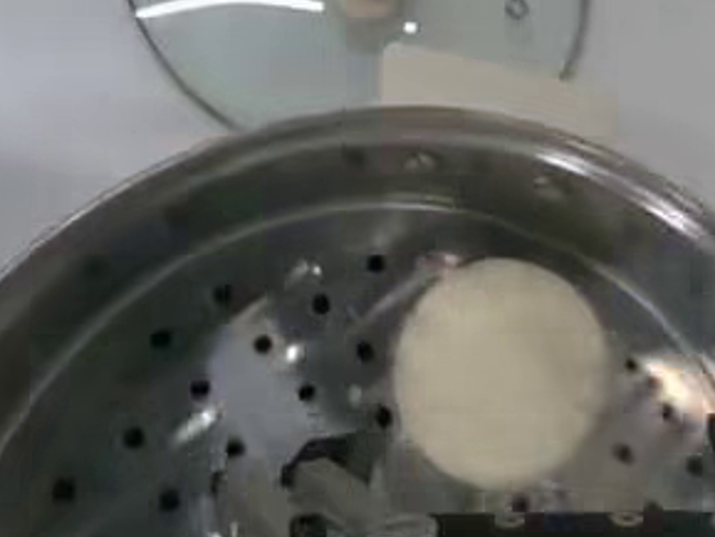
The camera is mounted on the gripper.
Pixel (322, 300) sits 11.9 in from the camera.
Pixel (335, 243) sits 12.0 in from the camera.
Pixel (90, 105) sits 18.6 in from the camera.
Pixel (453, 231) sits 12.1 in from the camera.
Pixel (686, 493) sits 11.3 in from the camera.
